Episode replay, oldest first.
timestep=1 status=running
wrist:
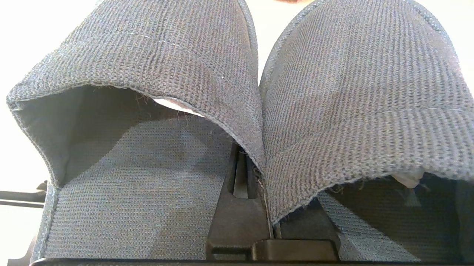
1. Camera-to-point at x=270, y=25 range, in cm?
58.3 cm.
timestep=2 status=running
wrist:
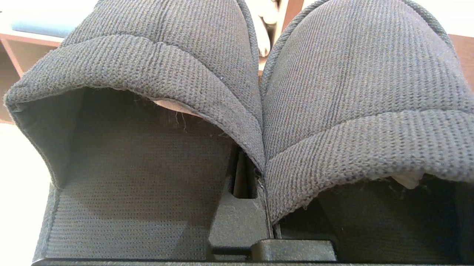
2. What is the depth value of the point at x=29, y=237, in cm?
68.5 cm.
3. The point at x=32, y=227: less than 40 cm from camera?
No.
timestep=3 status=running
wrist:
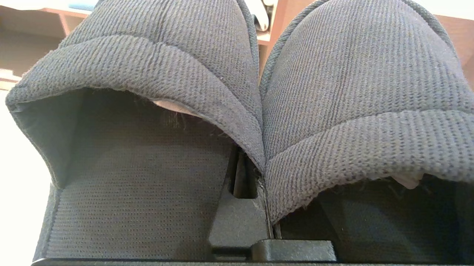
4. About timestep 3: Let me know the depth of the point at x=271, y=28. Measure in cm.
88.5 cm.
